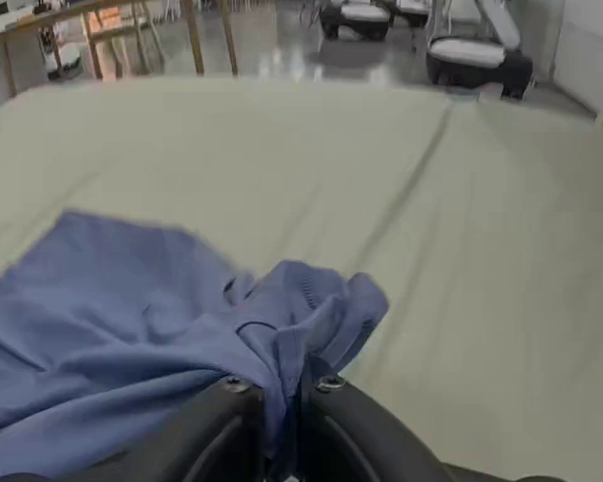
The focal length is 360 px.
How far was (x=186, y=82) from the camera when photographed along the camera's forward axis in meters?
0.883

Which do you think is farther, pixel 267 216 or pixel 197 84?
pixel 197 84

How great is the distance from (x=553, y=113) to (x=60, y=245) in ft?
3.502

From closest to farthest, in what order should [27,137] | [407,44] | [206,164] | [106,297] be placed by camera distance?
[106,297]
[206,164]
[27,137]
[407,44]

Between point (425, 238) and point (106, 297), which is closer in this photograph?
point (106, 297)

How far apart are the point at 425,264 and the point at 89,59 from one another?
474.8 cm

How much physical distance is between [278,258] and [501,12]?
2299 millimetres

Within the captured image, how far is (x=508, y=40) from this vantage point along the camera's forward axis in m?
1.763

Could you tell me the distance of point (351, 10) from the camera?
2946 millimetres

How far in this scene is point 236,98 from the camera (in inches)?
29.82

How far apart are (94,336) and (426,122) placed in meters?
0.656

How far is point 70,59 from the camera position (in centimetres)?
308.4

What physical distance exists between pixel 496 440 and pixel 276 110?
66.3cm

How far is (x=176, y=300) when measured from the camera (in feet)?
1.070

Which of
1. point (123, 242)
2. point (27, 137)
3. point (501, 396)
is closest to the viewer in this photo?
point (501, 396)

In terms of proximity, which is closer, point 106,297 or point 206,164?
point 106,297

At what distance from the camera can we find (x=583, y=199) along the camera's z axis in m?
0.454

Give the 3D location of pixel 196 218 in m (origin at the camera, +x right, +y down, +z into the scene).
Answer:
(-0.133, -0.028, 0.438)

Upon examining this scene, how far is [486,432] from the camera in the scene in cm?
23.9

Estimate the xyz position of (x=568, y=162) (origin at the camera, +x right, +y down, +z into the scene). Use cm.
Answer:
(50.5, -13.6, 53.9)

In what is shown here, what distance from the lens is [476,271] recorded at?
364 millimetres

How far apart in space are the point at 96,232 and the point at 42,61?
9.546ft

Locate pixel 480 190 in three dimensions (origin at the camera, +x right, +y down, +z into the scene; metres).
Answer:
(0.262, -0.070, 0.476)
